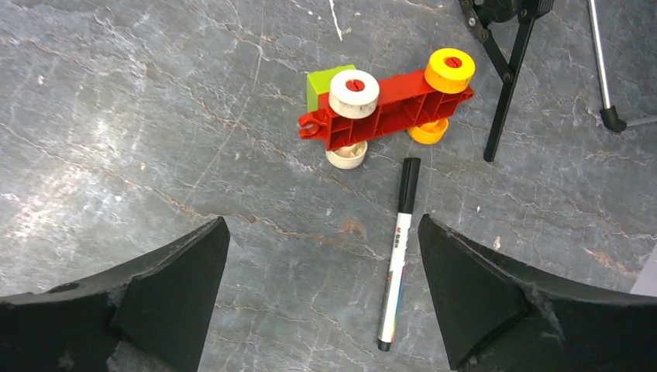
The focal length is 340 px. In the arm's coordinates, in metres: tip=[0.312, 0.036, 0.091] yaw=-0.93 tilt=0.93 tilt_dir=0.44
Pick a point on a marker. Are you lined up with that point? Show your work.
Marker: at (411, 162)
Going straight down, the gripper lands at: (293, 213)
Offset right in the picture: about 0.083 m
Offset up in the picture: about 0.036 m
Picture right, in the arm's axes = (cos(yaw), sin(yaw)) = (cos(-0.93), sin(-0.93)) = (0.598, -0.802)
Picture up, in the arm's axes = (-sin(yaw), cos(yaw)) = (0.802, 0.598)
Move = offset right * picture right + offset up * picture up = 0.083 * (0.598, -0.802) + 0.036 * (0.802, 0.598) = (0.079, -0.045) m
Target = tip + move = (0.312, 0.036) + (0.079, -0.045) = (0.391, -0.009) m
Length of the move = sqrt(0.079^2 + (-0.045)^2) = 0.091 m
Lined up (within 0.02 m)? 0.091 >= 0.02, so no
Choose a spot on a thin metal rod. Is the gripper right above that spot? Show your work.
Thin metal rod: at (596, 31)
Going straight down, the gripper lands at: (293, 213)
Offset right in the picture: about 0.263 m
Offset up in the picture: about 0.153 m
Picture right, in the arm's axes = (cos(yaw), sin(yaw)) = (cos(-0.93), sin(-0.93)) = (0.598, -0.802)
Picture up, in the arm's axes = (-sin(yaw), cos(yaw)) = (0.802, 0.598)
Move = offset right * picture right + offset up * picture up = 0.263 * (0.598, -0.802) + 0.153 * (0.802, 0.598) = (0.280, -0.119) m
Target = tip + move = (0.312, 0.036) + (0.280, -0.119) = (0.592, -0.083) m
Length of the move = sqrt(0.280^2 + (-0.119)^2) = 0.304 m
Lined up (within 0.02 m)? 0.304 >= 0.02, so no
